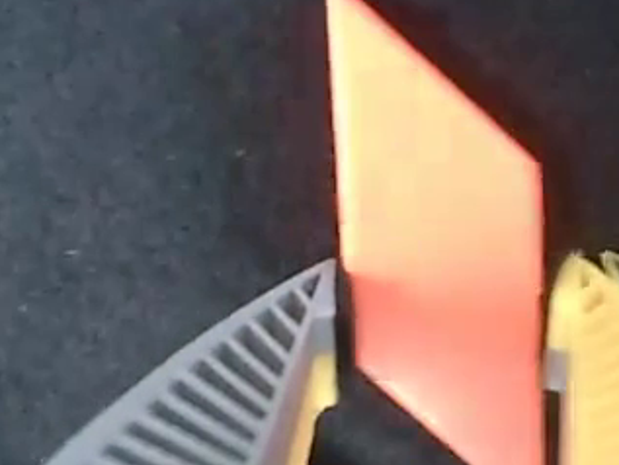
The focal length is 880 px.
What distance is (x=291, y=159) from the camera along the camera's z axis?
125 mm

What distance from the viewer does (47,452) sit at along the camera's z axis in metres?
0.150

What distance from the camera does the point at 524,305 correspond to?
117mm

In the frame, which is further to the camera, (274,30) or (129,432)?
(274,30)

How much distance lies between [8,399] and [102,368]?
0.016m

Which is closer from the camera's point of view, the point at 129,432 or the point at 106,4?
the point at 129,432

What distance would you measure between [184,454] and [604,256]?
63 mm

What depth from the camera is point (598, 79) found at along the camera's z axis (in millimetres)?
113

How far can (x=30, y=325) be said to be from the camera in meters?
0.140

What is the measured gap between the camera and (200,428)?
9.8 centimetres

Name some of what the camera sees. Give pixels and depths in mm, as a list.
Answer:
- orange parallelogram [438, 223]: 117 mm

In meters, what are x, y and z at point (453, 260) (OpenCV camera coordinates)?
(0.019, 0.004, 0.118)

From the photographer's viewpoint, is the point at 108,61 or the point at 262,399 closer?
the point at 262,399

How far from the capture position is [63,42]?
0.416 feet

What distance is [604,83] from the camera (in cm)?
11.3

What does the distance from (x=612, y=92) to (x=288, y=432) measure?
0.060m

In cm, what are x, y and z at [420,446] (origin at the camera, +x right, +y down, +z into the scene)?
(1.7, 3.2, 13.5)

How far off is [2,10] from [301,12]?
42mm
